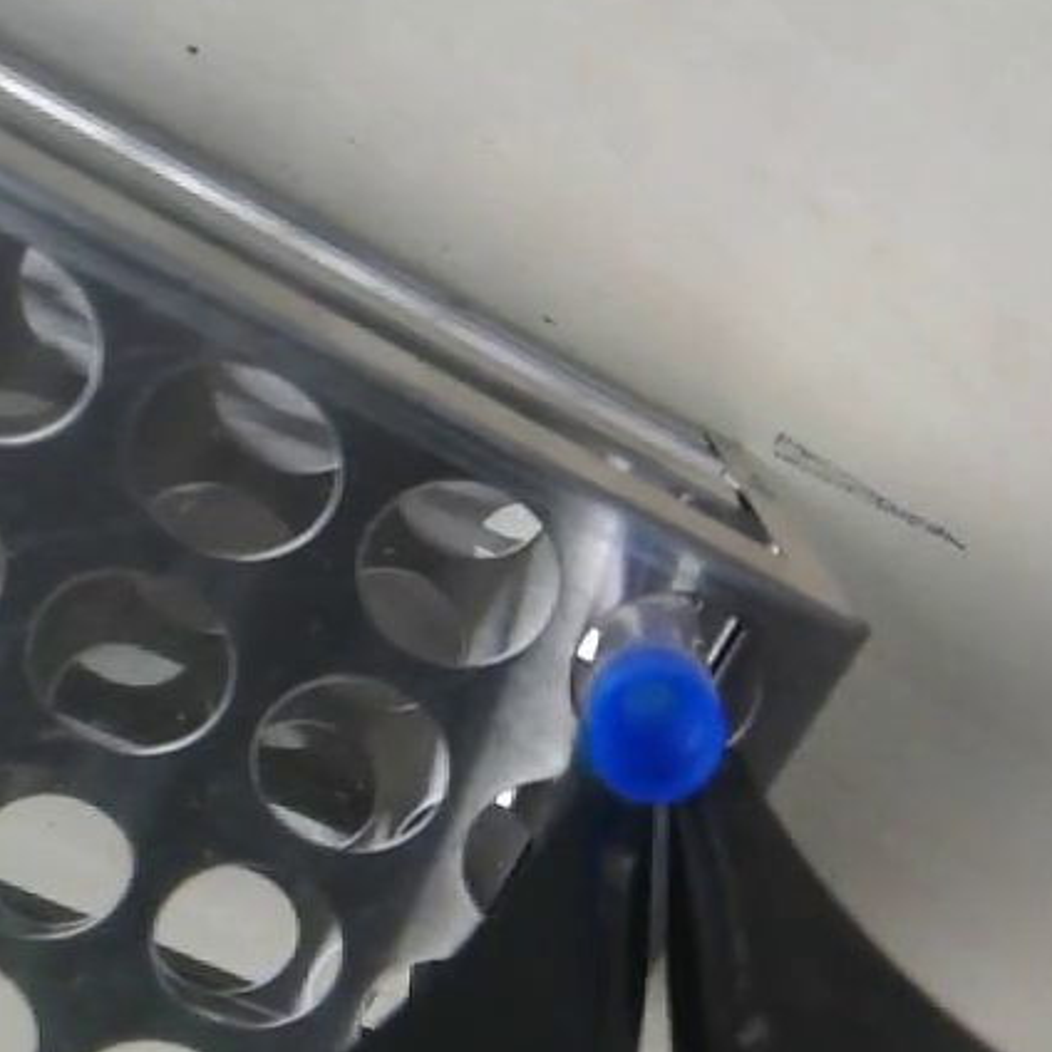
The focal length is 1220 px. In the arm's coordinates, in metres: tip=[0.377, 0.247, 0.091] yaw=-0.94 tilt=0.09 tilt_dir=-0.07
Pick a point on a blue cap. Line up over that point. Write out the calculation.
Blue cap: at (653, 708)
Going straight down, the gripper lands at: (624, 516)
Error right in the image ≈ -0.002 m
Error up in the image ≈ 0.020 m, ignoring height (the point only appears below the landing spot because of the viewpoint)
Image right, in the arm's axes = (cos(yaw), sin(yaw)) = (cos(-0.94), sin(-0.94)) = (0.590, -0.808)
Image up, in the arm's axes = (-sin(yaw), cos(yaw)) = (0.808, 0.590)
Move = error right * image right + error up * image up = -0.002 * (0.590, -0.808) + 0.020 * (0.808, 0.590) = (0.015, 0.013) m
New position = tip + move = (0.377, 0.247) + (0.015, 0.013) = (0.392, 0.260) m
Distance to move = sqrt(0.015^2 + 0.013^2) = 0.01985 m
Lined up before moving (within 0.02 m)? 0.01985 < 0.02, so yes
